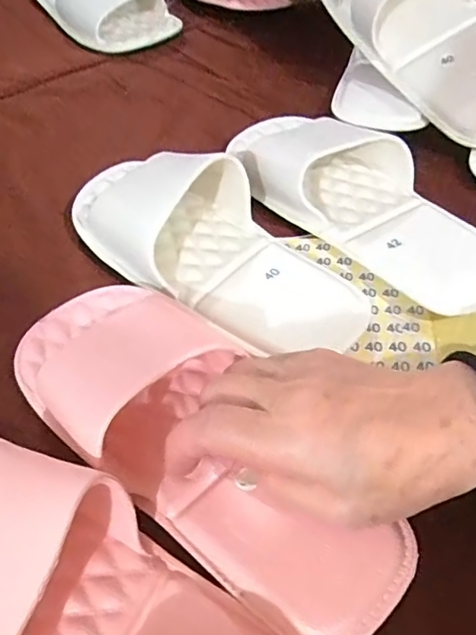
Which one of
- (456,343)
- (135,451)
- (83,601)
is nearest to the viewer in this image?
(83,601)

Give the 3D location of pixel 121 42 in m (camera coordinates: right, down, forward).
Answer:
(-0.123, -0.291, 0.569)

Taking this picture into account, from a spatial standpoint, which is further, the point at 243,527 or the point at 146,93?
the point at 146,93

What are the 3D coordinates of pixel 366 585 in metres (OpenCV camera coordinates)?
(0.055, 0.114, 0.226)

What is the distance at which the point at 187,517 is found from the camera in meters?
0.250

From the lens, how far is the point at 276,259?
350 mm

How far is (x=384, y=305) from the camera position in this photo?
0.334 metres

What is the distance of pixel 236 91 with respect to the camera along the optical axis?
52.2 centimetres

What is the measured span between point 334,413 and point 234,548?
3.13 inches

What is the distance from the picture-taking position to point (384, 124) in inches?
17.72

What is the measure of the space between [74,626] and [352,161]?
354 millimetres

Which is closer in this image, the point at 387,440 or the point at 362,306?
the point at 387,440

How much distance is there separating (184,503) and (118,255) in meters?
0.175

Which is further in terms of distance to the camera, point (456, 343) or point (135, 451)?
point (456, 343)

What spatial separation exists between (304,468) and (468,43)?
39.8 cm

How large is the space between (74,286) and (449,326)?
0.252m

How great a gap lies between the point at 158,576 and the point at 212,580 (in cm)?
2.4

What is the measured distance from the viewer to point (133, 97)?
20.96 inches

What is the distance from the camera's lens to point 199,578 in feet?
0.774

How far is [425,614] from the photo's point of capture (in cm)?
23.1

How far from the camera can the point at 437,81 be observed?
434mm

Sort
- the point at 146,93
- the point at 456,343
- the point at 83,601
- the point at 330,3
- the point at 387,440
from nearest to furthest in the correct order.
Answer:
the point at 387,440 < the point at 83,601 < the point at 456,343 < the point at 330,3 < the point at 146,93

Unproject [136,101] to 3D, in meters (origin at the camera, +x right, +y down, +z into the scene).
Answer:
(-0.100, -0.213, 0.530)
